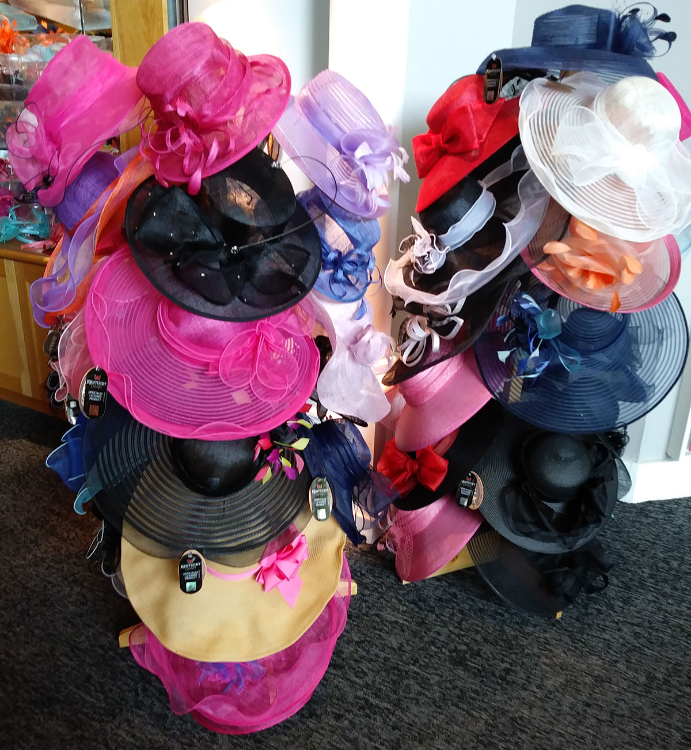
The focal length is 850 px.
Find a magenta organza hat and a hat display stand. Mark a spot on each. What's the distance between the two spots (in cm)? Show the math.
Magenta organza hat: at (197, 359), depth ~ 162.5 cm
Hat display stand: at (217, 353), depth ~ 163.0 cm
Difference across the image ~ 4.0 cm
Depth difference = 163.0 - 162.5 = 0.5 cm
Straight-line distance = sqrt(difference across the image**2 + depth difference**2) = sqrt(4.0**2 + 0.5**2) = 4.0 cm
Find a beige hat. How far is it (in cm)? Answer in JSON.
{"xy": [233, 601], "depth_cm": 185.1}
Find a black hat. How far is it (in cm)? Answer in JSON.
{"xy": [188, 489], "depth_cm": 179.3}
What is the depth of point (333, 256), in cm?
163.6
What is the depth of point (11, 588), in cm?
231.3
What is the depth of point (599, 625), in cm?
222.3
